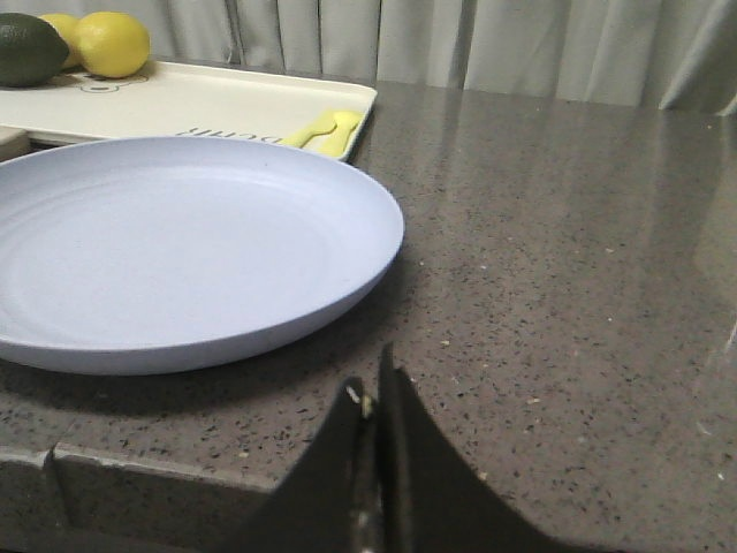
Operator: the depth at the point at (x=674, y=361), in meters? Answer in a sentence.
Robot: The depth of the point at (x=674, y=361) is 0.254 meters.
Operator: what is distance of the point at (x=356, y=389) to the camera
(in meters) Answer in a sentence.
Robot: Seen from the camera, the point at (x=356, y=389) lies at a depth of 0.104 meters.
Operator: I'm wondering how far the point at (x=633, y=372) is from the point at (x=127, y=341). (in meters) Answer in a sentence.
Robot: The vector from the point at (x=127, y=341) to the point at (x=633, y=372) has a length of 0.213 meters.
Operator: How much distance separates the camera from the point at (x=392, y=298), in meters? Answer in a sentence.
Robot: In camera coordinates, the point at (x=392, y=298) has a depth of 0.280 meters.
